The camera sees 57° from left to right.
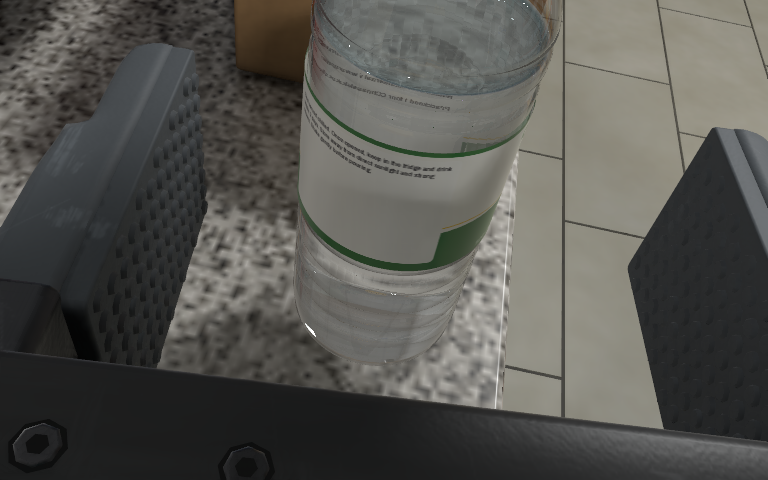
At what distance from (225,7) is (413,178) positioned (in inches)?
10.19

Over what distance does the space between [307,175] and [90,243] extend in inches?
4.97

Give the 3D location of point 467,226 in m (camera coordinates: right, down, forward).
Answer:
(0.024, -0.004, 0.207)

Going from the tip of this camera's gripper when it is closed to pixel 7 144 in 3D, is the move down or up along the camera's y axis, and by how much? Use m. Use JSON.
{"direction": "up", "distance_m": 0.029}

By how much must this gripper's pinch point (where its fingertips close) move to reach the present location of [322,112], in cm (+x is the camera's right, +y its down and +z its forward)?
(-2.6, -2.0, 5.4)

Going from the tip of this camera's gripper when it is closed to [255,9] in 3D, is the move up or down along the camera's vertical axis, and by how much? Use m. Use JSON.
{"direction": "up", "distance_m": 0.095}

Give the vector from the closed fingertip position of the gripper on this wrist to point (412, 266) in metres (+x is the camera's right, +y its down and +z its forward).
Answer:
(-0.001, 0.021, 0.083)

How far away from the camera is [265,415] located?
6.5cm

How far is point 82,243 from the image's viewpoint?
85mm

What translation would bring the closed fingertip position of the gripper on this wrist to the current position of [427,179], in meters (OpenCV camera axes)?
(0.001, -0.003, 0.054)

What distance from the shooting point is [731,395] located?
0.339 ft

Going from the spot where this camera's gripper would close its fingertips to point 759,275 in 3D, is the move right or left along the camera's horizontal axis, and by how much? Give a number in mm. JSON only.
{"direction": "right", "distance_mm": 43}

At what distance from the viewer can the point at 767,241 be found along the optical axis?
0.332 feet

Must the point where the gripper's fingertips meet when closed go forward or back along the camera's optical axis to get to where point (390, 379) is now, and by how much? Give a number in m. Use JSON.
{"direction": "forward", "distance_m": 0.131}

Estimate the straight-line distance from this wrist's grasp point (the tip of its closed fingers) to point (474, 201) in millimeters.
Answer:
70

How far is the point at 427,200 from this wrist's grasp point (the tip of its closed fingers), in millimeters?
60

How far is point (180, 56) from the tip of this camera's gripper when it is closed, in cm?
4.9

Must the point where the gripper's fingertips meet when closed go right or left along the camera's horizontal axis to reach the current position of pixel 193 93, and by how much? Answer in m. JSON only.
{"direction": "left", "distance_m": 0.041}

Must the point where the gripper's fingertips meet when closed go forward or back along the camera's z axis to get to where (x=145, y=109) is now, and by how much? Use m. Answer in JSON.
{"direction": "back", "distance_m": 0.028}

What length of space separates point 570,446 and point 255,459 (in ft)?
0.097
